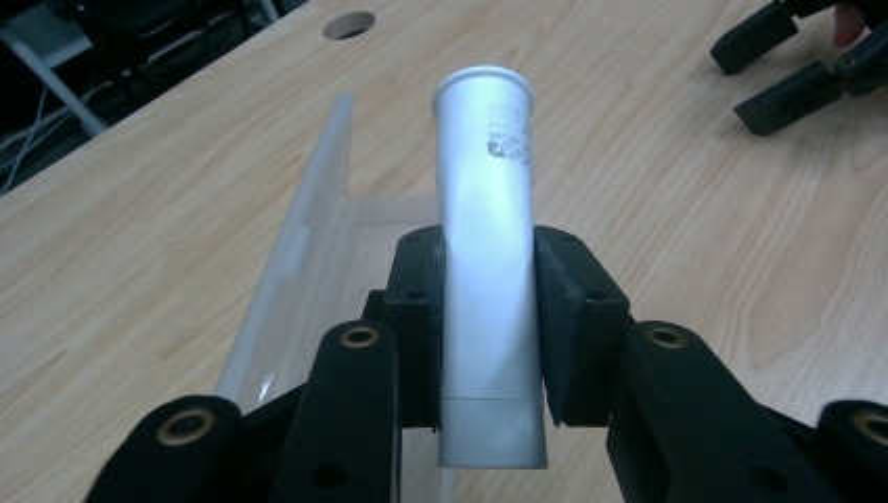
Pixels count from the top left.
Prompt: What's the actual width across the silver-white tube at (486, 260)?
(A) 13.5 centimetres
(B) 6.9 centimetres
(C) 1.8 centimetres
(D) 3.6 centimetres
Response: (C)

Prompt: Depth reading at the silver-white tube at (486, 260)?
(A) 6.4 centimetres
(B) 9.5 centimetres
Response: (B)

